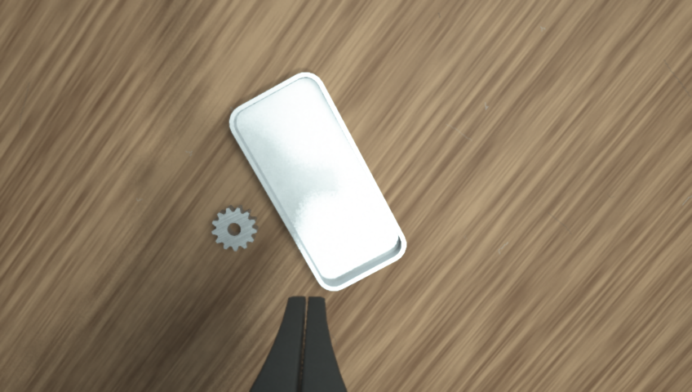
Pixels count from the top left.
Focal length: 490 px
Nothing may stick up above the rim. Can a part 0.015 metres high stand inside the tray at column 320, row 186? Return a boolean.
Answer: False
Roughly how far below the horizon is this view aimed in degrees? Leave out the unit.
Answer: 79
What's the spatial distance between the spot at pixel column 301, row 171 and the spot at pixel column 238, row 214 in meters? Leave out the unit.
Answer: 0.036
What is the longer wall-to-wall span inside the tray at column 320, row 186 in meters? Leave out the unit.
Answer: 0.095
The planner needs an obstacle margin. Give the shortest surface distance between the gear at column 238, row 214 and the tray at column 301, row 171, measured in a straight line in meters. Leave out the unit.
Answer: 0.012
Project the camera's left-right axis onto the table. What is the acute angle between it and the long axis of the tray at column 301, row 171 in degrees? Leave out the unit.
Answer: 62
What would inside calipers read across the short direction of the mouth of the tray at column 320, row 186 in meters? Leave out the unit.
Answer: 0.043
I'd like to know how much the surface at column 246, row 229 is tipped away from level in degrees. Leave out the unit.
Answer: 0
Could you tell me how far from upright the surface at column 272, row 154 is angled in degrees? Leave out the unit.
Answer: 90
